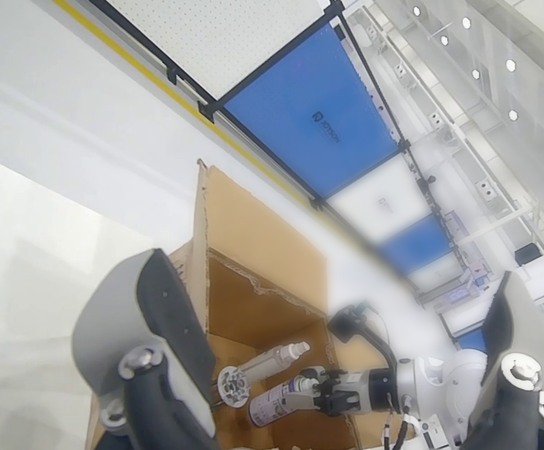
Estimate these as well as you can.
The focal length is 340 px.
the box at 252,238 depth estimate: 50.9 cm
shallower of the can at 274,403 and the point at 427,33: The can at 274,403
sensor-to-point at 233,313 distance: 54.5 cm
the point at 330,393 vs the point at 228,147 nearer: The point at 330,393
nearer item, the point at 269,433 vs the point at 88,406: The point at 88,406
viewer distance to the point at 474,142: 644.3 cm
